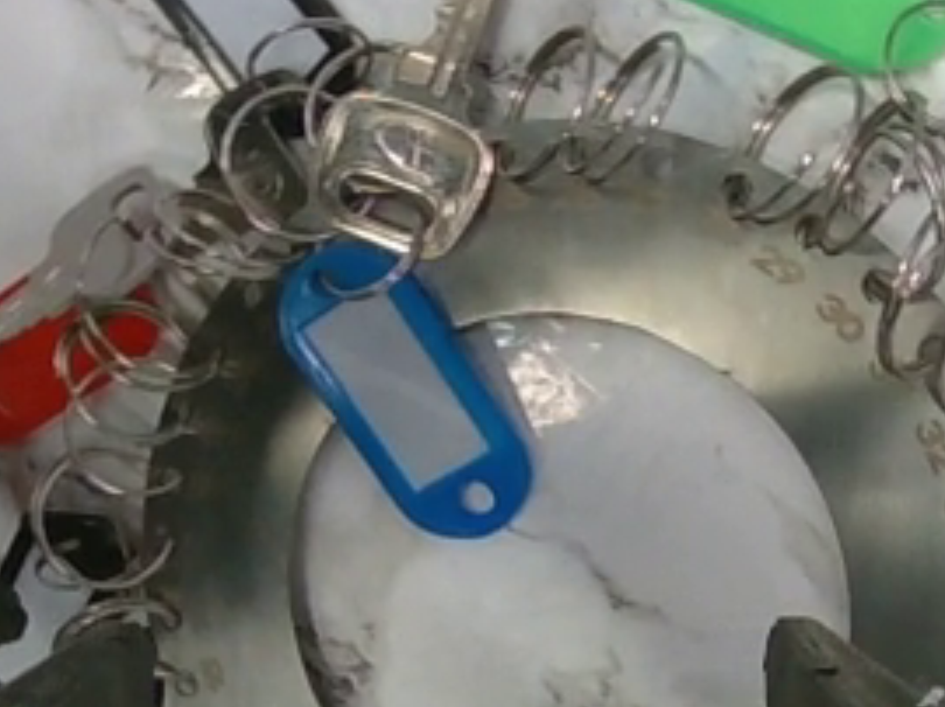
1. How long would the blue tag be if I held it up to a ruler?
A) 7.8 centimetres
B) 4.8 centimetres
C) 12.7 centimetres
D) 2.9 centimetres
B
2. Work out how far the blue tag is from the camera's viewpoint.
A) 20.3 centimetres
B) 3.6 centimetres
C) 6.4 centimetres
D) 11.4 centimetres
A
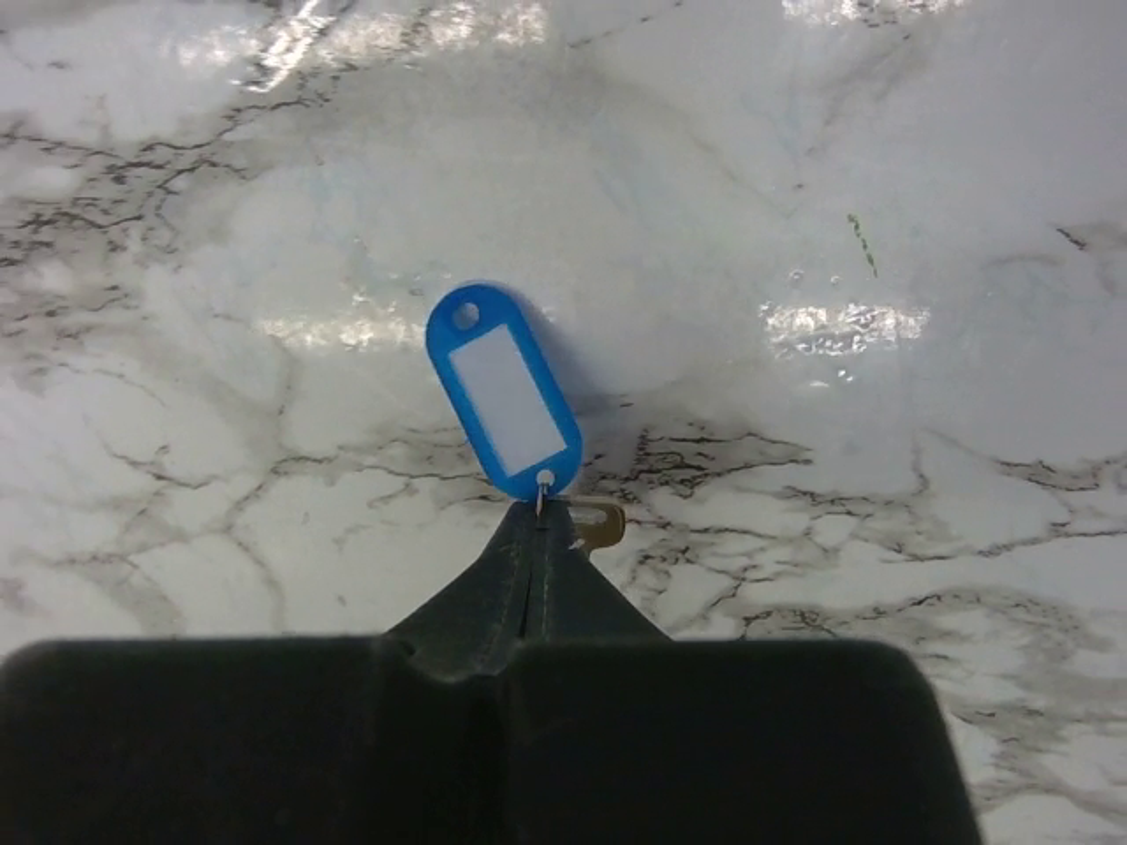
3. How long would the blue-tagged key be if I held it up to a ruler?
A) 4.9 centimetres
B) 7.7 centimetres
A
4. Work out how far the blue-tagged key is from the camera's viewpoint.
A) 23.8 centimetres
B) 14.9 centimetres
B
